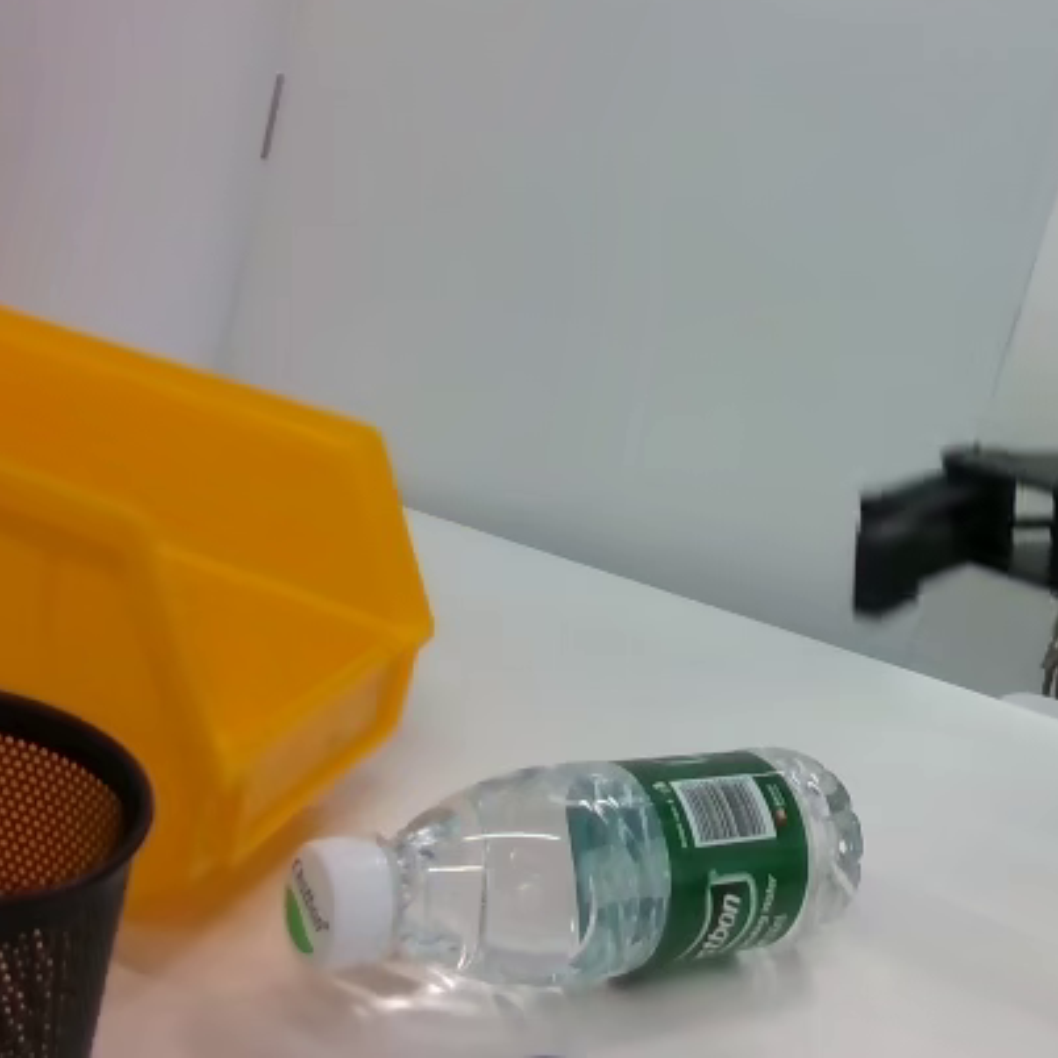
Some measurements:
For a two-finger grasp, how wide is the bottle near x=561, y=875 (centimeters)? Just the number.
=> 5.9
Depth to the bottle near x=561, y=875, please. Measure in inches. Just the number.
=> 17.1
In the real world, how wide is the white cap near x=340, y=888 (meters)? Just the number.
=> 0.029
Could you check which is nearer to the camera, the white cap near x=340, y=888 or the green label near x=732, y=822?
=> white cap
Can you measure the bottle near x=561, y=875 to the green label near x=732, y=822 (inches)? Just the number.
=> 2.2
